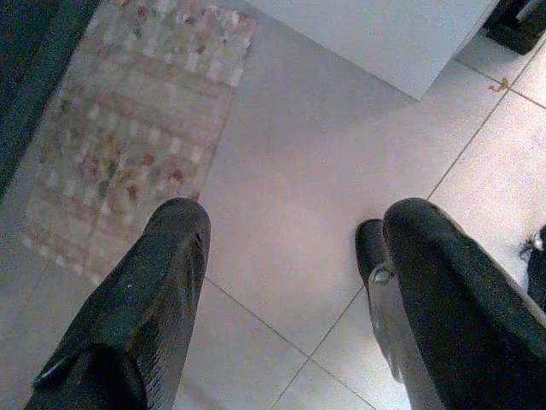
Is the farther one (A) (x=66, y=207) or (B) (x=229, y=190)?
(A) (x=66, y=207)

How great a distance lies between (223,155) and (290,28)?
25.2 centimetres

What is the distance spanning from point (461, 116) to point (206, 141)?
439mm

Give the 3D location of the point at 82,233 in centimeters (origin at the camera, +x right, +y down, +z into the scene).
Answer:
(-40.0, 6.0, 72.7)

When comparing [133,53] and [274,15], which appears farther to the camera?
[133,53]

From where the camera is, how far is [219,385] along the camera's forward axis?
2.188 ft

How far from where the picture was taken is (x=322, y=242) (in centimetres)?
61.4

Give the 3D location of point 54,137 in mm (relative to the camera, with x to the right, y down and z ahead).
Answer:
(-463, -142, 734)

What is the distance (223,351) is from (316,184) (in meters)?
0.358

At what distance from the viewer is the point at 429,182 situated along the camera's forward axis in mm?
572

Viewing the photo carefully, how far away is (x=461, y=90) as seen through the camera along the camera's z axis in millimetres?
560

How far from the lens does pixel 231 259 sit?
0.654 m

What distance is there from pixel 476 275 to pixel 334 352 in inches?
23.93

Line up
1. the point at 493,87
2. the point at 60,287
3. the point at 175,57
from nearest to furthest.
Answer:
1. the point at 493,87
2. the point at 175,57
3. the point at 60,287

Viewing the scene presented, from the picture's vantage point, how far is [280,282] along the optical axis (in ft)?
2.080

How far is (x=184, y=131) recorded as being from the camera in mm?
666

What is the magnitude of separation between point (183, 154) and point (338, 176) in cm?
29.3

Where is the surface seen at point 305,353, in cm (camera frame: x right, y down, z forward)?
(5.5, 26.5, 62.7)

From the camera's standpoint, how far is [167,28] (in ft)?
2.189

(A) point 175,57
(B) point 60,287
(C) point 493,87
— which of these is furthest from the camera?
(B) point 60,287

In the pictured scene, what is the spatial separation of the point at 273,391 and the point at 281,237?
0.940 ft

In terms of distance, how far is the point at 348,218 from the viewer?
60.3cm
